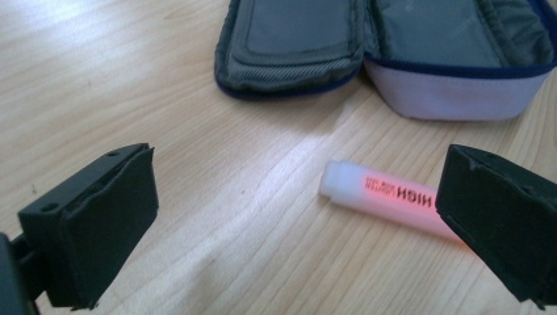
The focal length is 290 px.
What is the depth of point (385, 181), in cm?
15.5
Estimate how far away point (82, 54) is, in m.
0.206
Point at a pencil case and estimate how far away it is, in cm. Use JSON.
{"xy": [455, 57], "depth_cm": 22.6}
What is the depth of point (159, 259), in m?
0.140
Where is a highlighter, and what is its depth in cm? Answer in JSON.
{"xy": [360, 188], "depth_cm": 15.3}
